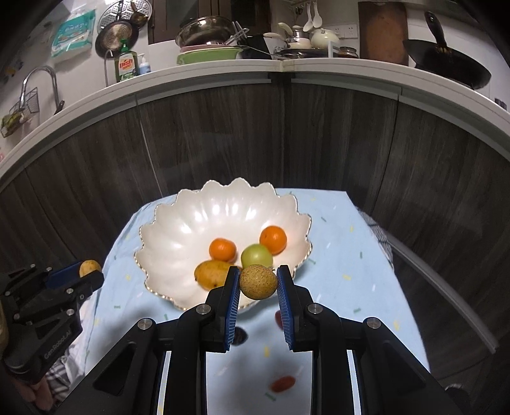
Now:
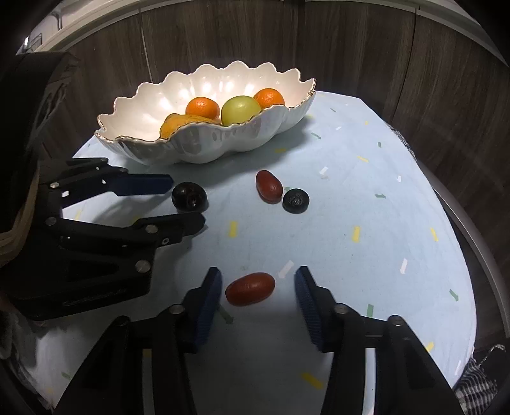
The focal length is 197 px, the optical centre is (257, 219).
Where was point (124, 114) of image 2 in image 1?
[151, 243]
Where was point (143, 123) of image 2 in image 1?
[169, 250]
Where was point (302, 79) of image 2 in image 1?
[292, 163]
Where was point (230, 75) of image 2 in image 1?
[235, 194]
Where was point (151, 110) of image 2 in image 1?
[173, 235]
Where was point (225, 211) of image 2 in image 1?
[259, 340]
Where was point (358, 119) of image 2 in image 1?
[344, 226]
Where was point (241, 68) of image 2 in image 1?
[243, 187]
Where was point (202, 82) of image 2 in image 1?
[211, 204]
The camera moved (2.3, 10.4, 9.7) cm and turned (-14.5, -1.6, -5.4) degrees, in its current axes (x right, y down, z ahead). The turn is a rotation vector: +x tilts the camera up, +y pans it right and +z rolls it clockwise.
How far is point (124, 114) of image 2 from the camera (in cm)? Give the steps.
Match in image 1: (151, 243)
Lens distortion: too large to triangulate
Estimated depth ≈ 20.8 cm
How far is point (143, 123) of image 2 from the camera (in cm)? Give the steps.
Match in image 1: (169, 250)
Lens distortion: too large to triangulate
Estimated depth ≈ 23.8 cm
